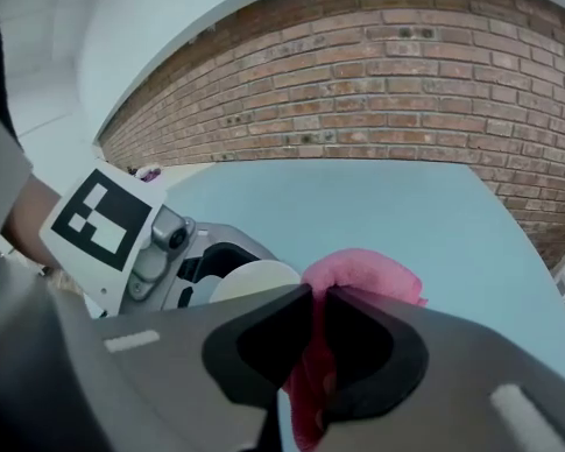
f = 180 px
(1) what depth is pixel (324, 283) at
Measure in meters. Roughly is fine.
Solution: Approx. 0.10 m.
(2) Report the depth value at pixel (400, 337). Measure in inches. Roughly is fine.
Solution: Approx. 2 in.
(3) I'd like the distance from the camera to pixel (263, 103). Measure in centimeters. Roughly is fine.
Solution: Approx. 63 cm.
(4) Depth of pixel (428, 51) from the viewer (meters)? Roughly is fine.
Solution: Approx. 0.24 m.
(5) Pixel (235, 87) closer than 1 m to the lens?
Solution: Yep.
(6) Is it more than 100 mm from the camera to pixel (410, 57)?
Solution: Yep.
